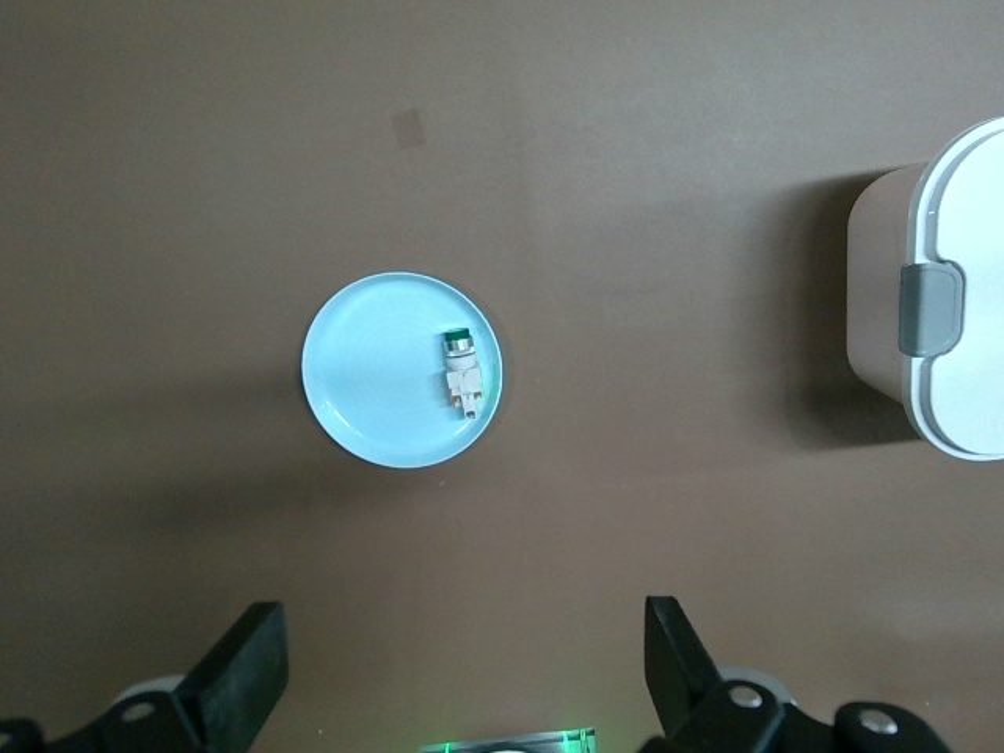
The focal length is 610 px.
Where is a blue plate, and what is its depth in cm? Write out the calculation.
Pixel: (374, 367)
Endpoints: (331, 299), (473, 441)
Apparent size = sqrt((473 - 331)^2 + (441 - 299)^2) = 201 px
True size: about 18.5 cm
Distance from the camera = focal length * true size / apparent size = 610 * 18.5 / 201 = 56.1 cm
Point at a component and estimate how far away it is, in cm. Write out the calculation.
Pixel: (461, 360)
Endpoints: (458, 330), (468, 417)
Apparent size = sqrt((468 - 458)^2 + (417 - 330)^2) = 88 px
True size: about 7.9 cm
Distance from the camera = focal length * true size / apparent size = 610 * 7.9 / 88 = 54.8 cm
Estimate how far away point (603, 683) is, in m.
0.656
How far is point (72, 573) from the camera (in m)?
0.623
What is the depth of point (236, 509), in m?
0.607
